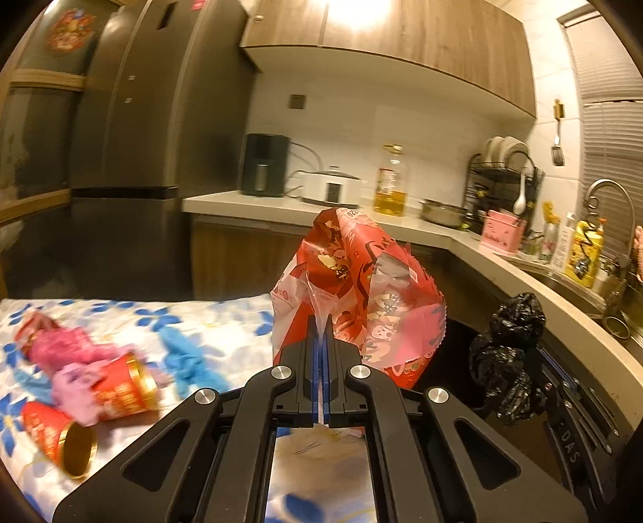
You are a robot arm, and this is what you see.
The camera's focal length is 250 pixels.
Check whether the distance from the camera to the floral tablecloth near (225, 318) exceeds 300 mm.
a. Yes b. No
a
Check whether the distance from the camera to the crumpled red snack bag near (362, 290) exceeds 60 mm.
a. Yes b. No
a
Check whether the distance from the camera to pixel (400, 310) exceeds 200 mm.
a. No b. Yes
a
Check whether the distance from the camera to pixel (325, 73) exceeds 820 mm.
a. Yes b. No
a
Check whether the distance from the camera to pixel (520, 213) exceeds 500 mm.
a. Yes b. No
a
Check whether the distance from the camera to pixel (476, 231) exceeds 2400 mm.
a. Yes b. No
b
